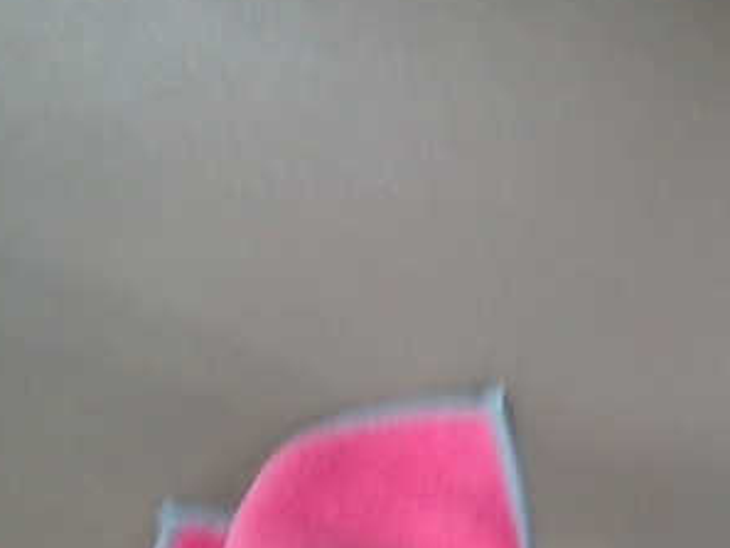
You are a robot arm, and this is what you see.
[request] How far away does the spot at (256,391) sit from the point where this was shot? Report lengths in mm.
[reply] 336 mm.
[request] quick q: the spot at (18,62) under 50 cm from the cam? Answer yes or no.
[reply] yes
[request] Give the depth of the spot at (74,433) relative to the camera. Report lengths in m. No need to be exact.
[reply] Close to 0.35 m.
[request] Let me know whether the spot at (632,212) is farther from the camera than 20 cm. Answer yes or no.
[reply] yes
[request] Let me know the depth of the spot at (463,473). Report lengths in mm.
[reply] Close to 320 mm.
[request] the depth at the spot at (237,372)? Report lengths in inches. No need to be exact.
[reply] It's roughly 13 in from the lens.
